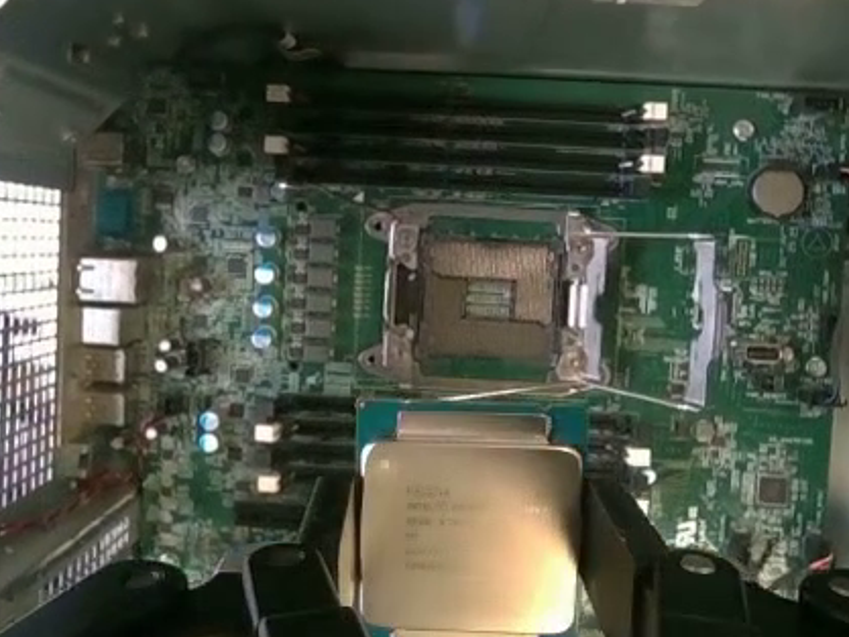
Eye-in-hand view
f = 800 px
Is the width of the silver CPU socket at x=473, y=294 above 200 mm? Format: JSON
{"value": false}

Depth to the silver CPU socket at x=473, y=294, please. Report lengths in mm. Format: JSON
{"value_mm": 332}

